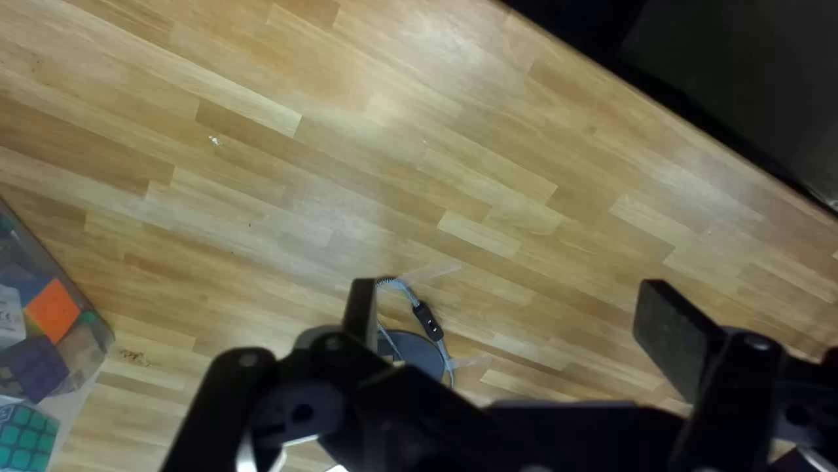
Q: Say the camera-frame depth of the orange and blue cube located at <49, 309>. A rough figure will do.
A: 0.53m
